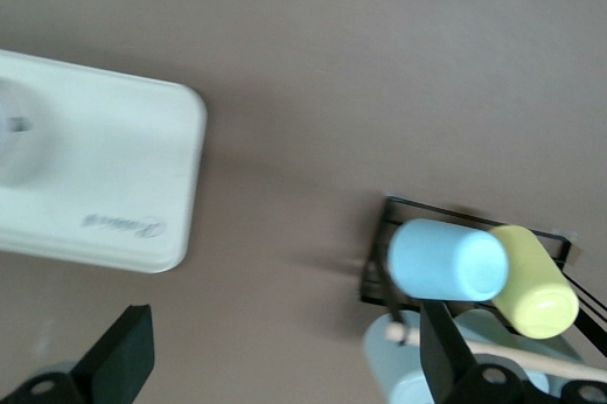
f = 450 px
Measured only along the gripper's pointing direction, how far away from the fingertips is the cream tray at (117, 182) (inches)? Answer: about 13.5 in
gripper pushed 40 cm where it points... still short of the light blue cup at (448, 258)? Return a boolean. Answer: false
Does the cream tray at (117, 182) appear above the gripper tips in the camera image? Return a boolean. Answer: true
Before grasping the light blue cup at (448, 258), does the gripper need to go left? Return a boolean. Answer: false
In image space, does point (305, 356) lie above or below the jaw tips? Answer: below
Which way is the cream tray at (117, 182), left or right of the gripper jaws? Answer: left
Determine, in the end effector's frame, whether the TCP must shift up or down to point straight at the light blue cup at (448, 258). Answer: down
